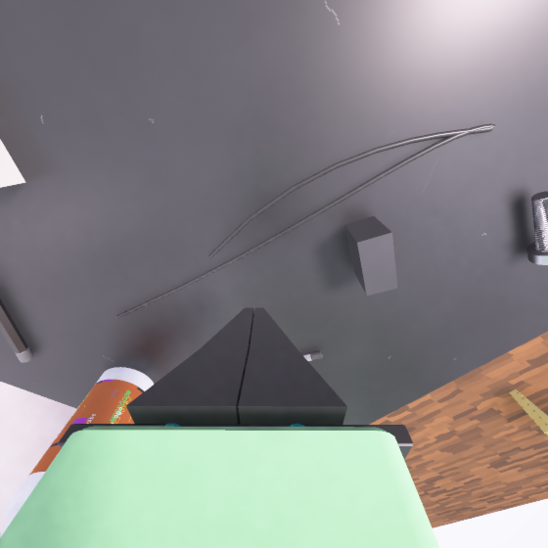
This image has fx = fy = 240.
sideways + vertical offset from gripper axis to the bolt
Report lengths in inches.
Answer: Right 7.7 inches / up 1.2 inches
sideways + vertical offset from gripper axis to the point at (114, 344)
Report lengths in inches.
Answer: Left 6.1 inches / down 4.0 inches
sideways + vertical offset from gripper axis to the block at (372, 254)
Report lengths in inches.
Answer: Right 2.9 inches / up 0.8 inches
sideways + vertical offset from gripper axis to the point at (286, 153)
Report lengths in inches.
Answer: Right 0.7 inches / up 3.1 inches
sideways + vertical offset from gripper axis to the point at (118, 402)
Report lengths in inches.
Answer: Left 5.6 inches / down 5.6 inches
